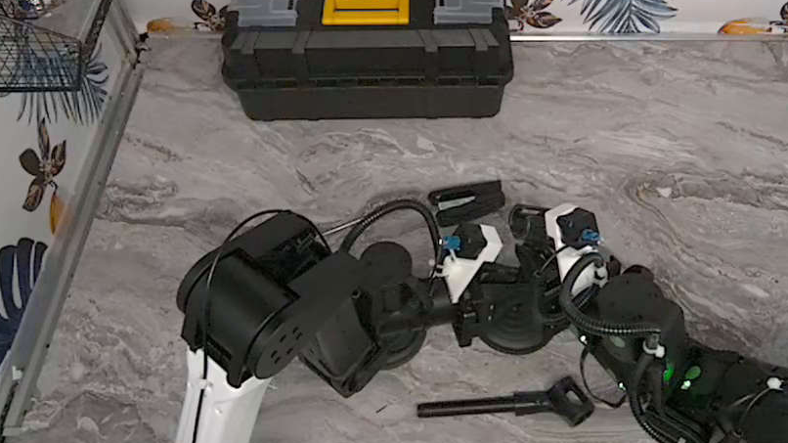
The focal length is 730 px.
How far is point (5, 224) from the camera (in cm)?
85.0
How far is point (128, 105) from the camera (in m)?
1.166
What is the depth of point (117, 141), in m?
1.116
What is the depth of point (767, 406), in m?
0.579
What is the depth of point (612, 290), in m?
0.653
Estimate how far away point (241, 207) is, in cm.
103.7
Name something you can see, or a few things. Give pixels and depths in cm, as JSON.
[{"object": "black plastic toolbox", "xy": [311, 37], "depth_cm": 99.5}]
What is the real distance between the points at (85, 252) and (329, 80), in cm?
40.4
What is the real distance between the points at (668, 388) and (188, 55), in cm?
91.5
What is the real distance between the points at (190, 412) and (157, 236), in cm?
45.2
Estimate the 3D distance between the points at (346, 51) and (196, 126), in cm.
29.4
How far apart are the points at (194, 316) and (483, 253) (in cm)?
33.5
